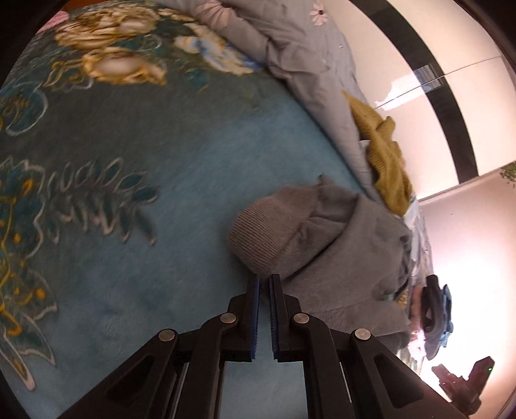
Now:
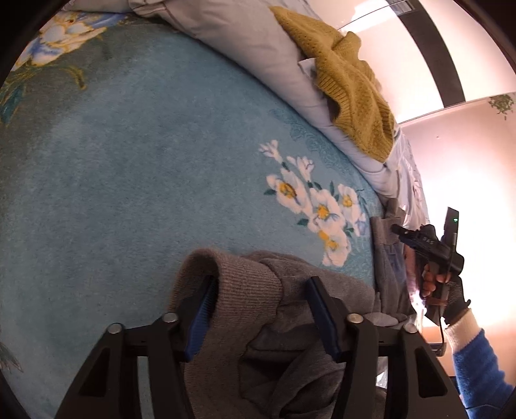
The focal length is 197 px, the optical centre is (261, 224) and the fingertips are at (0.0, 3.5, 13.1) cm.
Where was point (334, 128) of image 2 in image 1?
[374, 188]
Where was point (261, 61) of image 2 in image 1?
[340, 137]
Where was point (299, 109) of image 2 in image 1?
[355, 173]
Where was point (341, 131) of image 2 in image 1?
[377, 191]
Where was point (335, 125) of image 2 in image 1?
[375, 186]
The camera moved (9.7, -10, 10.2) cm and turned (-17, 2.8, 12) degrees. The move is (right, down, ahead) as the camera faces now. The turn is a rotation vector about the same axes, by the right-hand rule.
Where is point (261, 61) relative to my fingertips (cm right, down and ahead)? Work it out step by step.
In image 1: (340, 137)
Lens distortion: too large to triangulate
Depth by eye ≈ 18.1 cm
Right of the camera ≈ 0.0 cm
Down from the camera ≈ -20.0 cm
From the fingertips = (right, down, depth) - fingertips = (0.0, -20.0, 18.1) - (0.0, 3.5, 13.1) = (0.0, -23.5, 5.0) cm
Between the fingers? no
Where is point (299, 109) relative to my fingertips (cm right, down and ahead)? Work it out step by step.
In image 1: (355, 173)
Lens distortion: too large to triangulate
Depth by eye ≈ 24.2 cm
Right of the camera ≈ 5.4 cm
Down from the camera ≈ -16.2 cm
From the fingertips = (right, down, depth) - fingertips = (5.4, -16.2, 24.2) - (0.0, 3.5, 13.1) = (5.4, -19.7, 11.1) cm
Between the fingers? no
